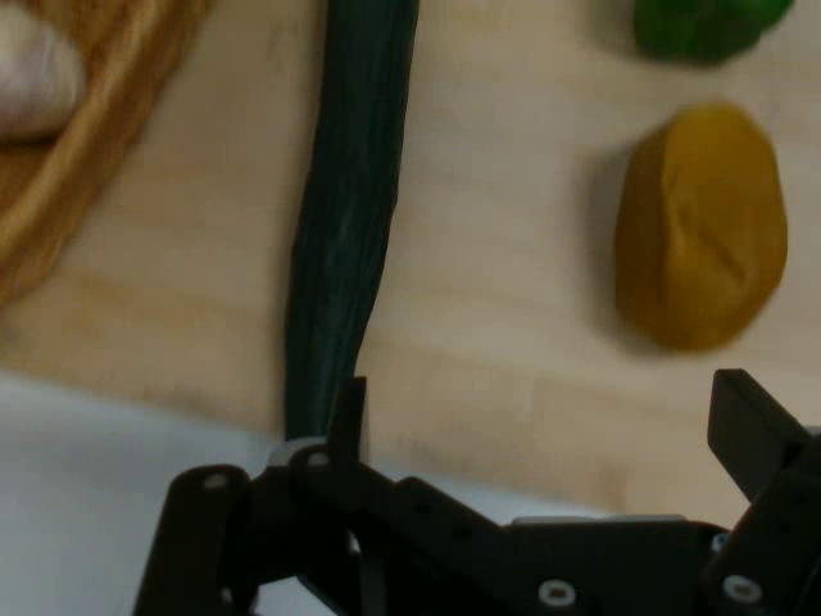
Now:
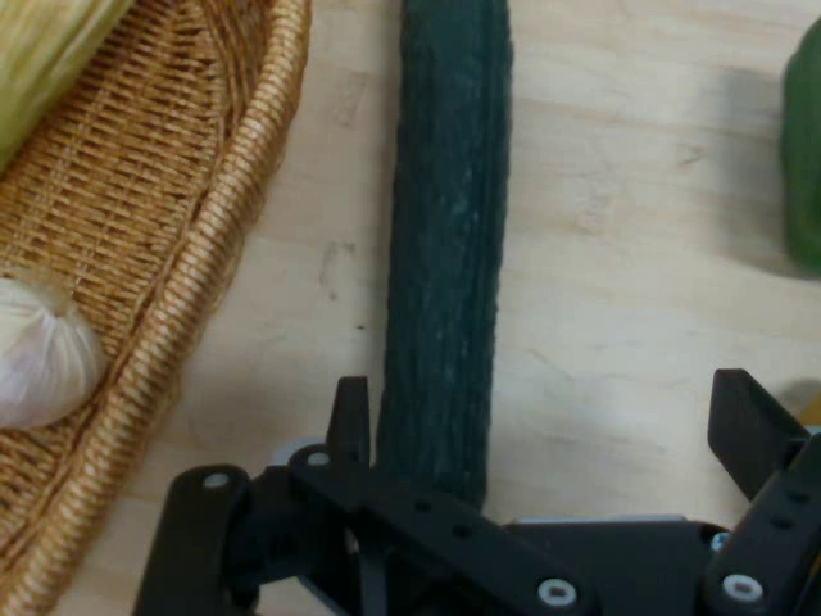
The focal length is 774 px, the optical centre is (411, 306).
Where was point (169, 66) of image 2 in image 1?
out of view
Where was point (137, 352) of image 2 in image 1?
[128, 30]
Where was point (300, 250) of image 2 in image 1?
[248, 34]
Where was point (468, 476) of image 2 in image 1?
[381, 184]
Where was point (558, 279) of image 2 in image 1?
[457, 64]
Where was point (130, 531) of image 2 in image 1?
[104, 239]
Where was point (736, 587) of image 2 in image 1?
on the gripper
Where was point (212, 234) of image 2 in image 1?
out of view
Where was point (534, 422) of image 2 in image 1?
[434, 168]
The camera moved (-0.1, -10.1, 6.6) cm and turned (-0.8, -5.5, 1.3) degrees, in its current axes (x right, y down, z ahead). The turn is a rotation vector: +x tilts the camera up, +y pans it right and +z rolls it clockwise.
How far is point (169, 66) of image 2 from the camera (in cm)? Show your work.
Same point in image 1: out of view, so can't triangulate
Depth: about 28.8 cm
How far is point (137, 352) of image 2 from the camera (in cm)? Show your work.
Same point in image 1: (128, 30)
Lens distortion: small
With the camera's turn undone = (128, 30) rotated by (0.8, 5.5, -1.3) degrees = (202, 32)
Shift in y = 32 - 352 = -320 px
Pixels from centre = 32 - 306 = -274 px
Depth = (focal length * move down - pixels from centre * move ahead) / shift = (774 * (-10.1) - (-274) * 6.6) / (-320) = (-7817.4 - (-1808.4)) / (-320) = -6009 / (-320) = 18.8 cm
